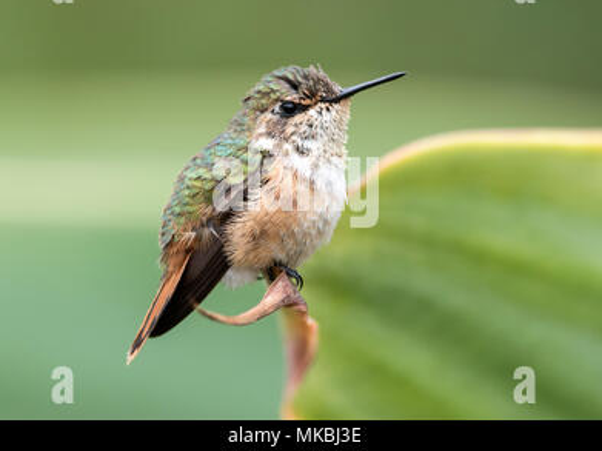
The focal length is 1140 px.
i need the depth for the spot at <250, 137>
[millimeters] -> Roughly 187 millimetres.
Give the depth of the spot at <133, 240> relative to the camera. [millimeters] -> Roughly 184 millimetres.
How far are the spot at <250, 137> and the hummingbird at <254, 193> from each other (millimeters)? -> Roughly 9 millimetres.
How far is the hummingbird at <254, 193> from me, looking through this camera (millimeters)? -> Roughly 187 millimetres.
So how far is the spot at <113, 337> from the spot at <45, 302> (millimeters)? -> Roughly 12 millimetres.
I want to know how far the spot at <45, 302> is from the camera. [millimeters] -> Roughly 175 millimetres.
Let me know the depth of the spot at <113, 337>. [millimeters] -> Roughly 173 millimetres.
